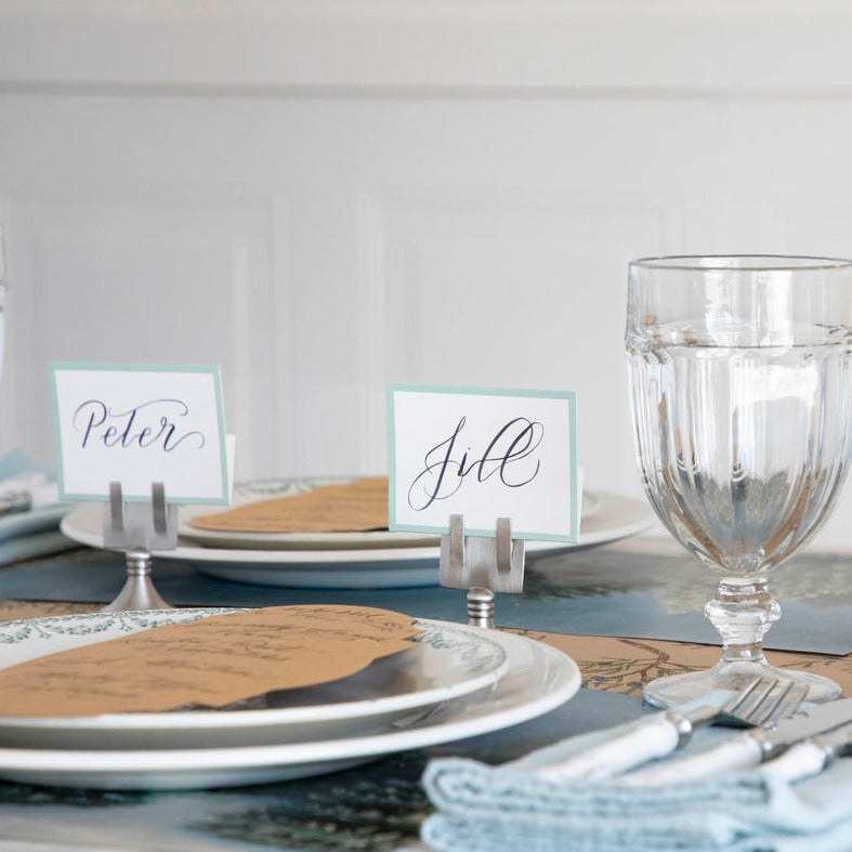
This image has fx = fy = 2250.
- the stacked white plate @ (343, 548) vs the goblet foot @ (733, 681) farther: The stacked white plate.
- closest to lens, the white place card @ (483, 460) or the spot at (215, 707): The spot at (215, 707).
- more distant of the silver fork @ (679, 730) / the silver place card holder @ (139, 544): The silver place card holder.
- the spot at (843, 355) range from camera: 35.3 inches.
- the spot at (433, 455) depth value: 38.3 inches.
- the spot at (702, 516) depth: 35.5 inches.
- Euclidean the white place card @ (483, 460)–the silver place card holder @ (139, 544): 8.1 inches.
